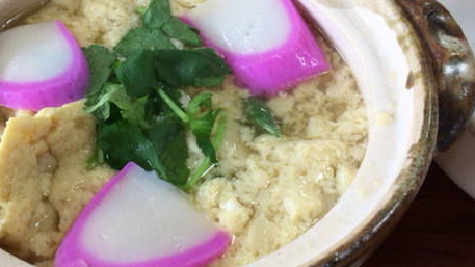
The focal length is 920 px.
Operator: Roughly how far is the kamaboko slice at [136, 237] from the green herb garnish at [155, 97] in the actual scene? In cm, please. Answer in JSON.
Robot: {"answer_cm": 5.8}
Operator: At what distance from the camera does the pot handle at [444, 60] appear? In cm, please. Answer in JSON.
Robot: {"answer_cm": 29.5}
